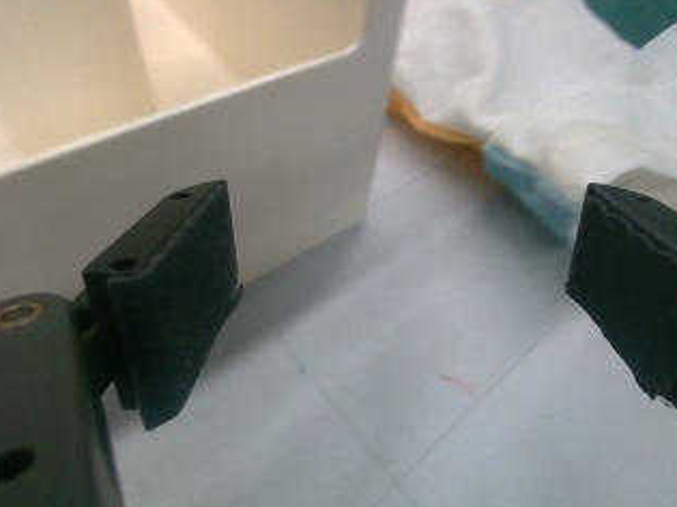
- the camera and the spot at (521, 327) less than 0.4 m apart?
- yes
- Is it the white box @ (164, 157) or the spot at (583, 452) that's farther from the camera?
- the spot at (583, 452)
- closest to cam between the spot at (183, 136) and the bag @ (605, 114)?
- the spot at (183, 136)
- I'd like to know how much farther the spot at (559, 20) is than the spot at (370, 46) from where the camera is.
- 0.096 m
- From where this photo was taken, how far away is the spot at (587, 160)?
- 0.162 m
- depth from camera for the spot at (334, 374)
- 0.168 m
